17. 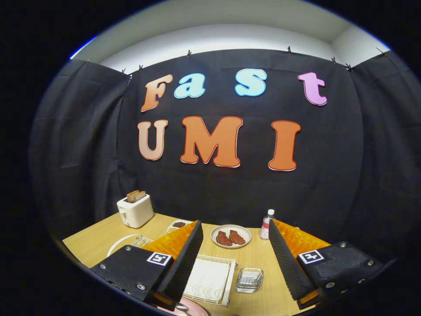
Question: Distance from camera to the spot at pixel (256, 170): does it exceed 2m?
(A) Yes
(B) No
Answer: (B)

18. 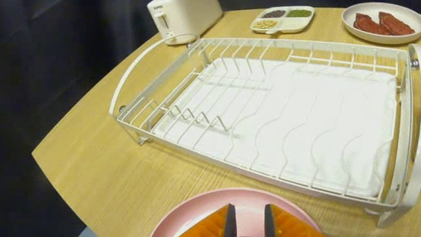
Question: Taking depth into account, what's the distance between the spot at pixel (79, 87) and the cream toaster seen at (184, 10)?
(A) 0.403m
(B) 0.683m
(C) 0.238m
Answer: (B)

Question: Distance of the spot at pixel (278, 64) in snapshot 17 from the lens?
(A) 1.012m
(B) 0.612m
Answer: (B)

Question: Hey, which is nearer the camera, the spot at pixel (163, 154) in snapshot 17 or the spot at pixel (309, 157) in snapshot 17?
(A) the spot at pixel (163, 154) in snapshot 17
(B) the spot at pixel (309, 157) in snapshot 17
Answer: (B)

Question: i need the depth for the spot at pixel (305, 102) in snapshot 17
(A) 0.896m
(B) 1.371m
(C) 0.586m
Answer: (C)

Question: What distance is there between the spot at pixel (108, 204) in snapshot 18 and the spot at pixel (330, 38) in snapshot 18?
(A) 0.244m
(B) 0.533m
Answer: (B)

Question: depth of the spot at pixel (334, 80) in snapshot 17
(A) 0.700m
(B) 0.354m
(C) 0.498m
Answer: (C)

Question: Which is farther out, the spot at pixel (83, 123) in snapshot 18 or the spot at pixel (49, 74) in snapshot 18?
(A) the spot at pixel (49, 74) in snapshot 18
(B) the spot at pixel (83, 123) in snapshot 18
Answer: (A)

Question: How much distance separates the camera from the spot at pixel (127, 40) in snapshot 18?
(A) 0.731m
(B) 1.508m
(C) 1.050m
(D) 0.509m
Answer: (C)

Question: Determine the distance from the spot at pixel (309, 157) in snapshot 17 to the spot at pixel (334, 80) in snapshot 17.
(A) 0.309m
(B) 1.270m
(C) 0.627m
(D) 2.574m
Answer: (C)

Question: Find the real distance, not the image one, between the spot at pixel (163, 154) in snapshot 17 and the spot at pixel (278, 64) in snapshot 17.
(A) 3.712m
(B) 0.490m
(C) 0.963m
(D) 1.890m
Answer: (C)

